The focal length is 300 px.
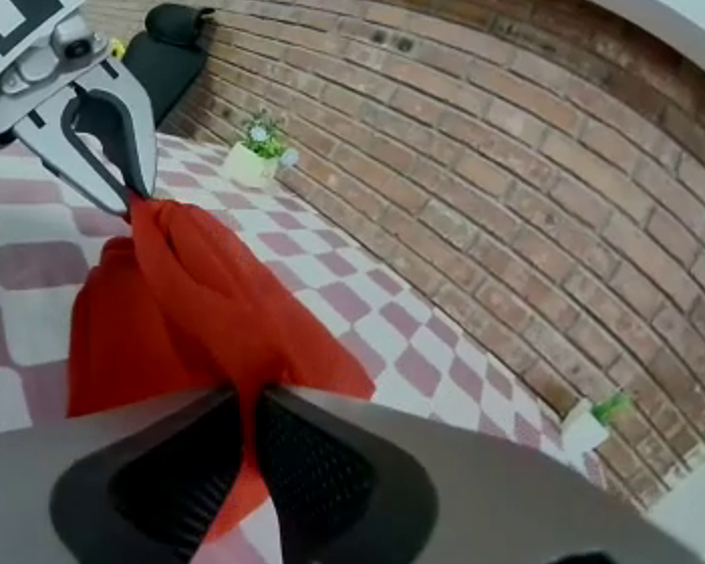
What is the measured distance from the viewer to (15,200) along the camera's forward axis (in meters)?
0.187

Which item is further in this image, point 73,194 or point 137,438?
point 73,194

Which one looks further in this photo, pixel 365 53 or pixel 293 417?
pixel 365 53

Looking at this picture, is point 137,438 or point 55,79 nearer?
point 137,438

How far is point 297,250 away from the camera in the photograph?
50.0cm

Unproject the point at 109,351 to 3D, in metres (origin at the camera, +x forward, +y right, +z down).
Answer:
(0.136, -0.133, 0.045)

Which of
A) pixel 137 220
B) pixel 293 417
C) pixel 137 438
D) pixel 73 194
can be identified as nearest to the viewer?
pixel 137 438

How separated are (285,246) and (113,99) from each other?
35.8cm

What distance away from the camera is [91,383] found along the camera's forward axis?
0.424 feet

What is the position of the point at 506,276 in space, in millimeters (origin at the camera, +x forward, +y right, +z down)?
(605, 301, -4)

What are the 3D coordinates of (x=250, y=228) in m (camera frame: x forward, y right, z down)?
(0.470, -0.163, -0.085)

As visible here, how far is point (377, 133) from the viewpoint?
0.653 meters

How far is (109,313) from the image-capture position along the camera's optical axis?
0.487ft

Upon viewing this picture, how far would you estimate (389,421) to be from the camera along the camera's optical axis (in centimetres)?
8.8

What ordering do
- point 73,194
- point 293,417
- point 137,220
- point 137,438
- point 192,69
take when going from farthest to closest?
point 192,69, point 73,194, point 137,220, point 293,417, point 137,438

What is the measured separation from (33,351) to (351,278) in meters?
0.457

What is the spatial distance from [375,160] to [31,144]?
2.112 feet

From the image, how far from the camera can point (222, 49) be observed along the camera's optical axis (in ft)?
2.569

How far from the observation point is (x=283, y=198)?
68.4cm

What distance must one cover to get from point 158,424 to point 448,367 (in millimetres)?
463

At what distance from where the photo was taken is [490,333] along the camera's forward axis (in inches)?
24.89

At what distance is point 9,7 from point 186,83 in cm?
88.8
